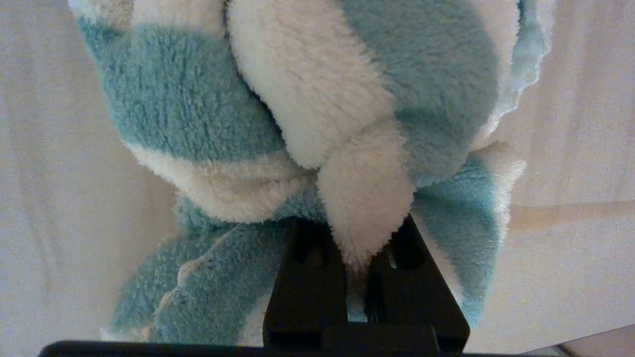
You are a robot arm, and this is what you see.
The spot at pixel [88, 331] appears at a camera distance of 0.178 metres.
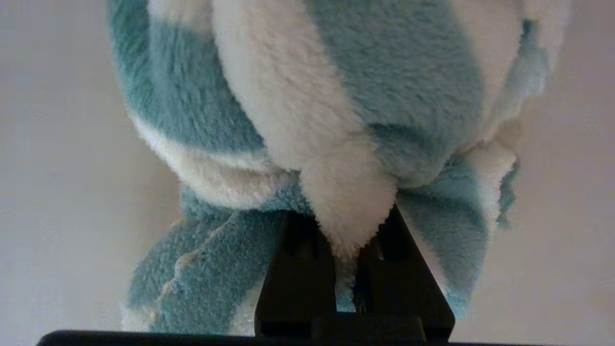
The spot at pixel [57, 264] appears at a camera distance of 0.169 metres.
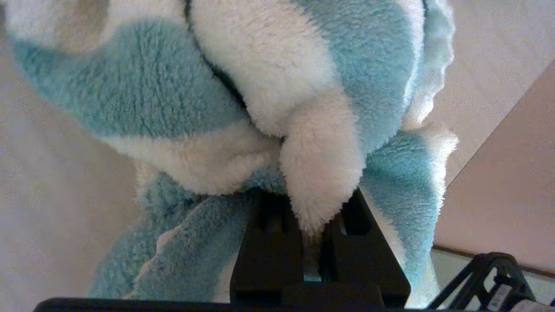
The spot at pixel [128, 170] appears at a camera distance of 0.172 metres.
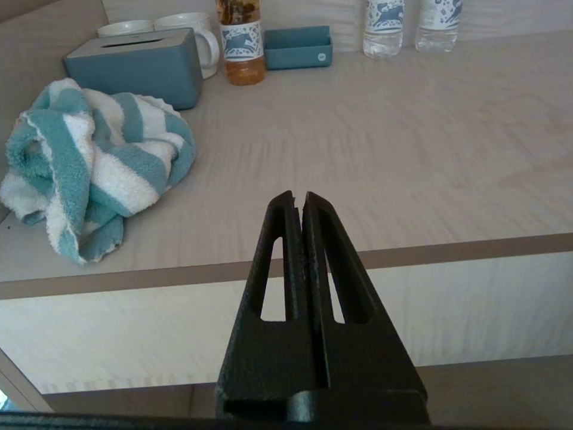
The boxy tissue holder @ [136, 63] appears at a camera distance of 0.495 metres.
